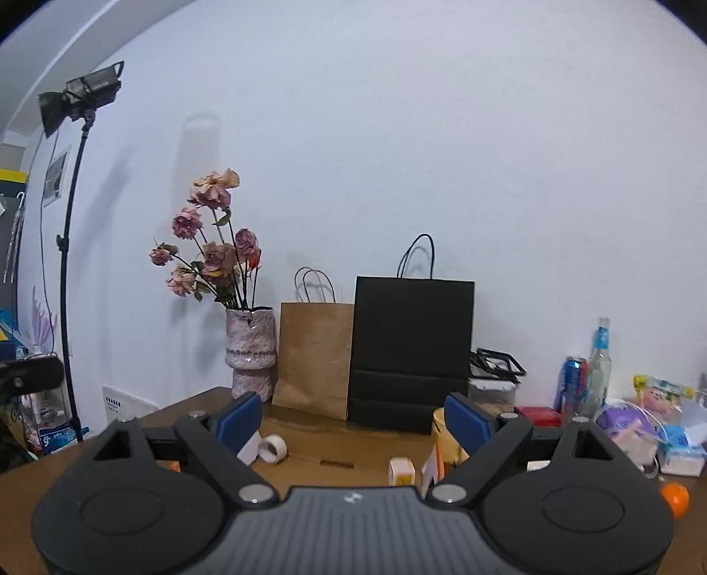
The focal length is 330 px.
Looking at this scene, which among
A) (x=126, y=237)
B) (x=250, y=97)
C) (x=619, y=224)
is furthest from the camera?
(x=126, y=237)

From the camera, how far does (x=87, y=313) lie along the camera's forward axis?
3.793ft

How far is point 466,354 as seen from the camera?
0.635m

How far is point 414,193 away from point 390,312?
308mm

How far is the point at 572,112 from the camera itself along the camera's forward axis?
60.9cm

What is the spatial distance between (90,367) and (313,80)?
5.031 feet

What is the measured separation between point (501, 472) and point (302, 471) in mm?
495

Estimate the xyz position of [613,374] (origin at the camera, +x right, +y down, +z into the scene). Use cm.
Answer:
(66.3, 14.3, 63.9)

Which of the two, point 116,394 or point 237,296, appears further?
point 116,394

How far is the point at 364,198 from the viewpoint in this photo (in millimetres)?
787

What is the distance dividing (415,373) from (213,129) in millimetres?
989

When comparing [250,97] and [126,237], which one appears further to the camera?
[126,237]

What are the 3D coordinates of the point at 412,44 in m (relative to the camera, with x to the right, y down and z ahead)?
(0.172, -0.811, 0.710)

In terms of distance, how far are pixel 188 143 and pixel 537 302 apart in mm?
1199

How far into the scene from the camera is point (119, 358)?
1.098 metres

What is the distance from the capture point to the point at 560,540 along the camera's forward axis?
0.037m

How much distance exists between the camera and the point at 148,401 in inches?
41.89

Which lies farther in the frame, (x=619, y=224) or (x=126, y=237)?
(x=126, y=237)

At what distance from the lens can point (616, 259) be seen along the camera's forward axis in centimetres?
62.0

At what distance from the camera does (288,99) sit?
32.46 inches

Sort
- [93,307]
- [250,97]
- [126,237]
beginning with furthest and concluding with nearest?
[93,307], [126,237], [250,97]

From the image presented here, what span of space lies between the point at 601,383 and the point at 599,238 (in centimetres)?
35.2

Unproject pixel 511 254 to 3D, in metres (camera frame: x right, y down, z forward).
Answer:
(0.369, -0.149, 0.702)
